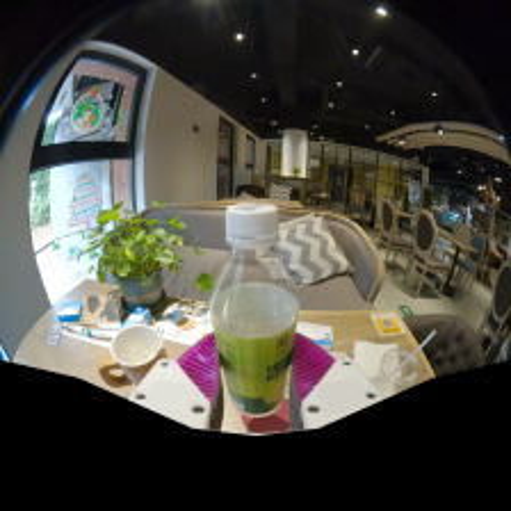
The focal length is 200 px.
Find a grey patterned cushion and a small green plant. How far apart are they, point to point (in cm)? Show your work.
Grey patterned cushion: pixel (306, 249), depth ≈ 113.1 cm
Small green plant: pixel (135, 247), depth ≈ 39.4 cm
Gap across the image ≈ 56.5 cm
Depth gap = 113.1 − 39.4 = 73.7 cm
Straight-line distance = √(gap across the image² + depth gap²) = √(56.5² + 73.7²) = 92.9 cm
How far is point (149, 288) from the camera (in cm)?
45.1
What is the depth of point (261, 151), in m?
5.568
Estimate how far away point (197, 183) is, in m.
2.666
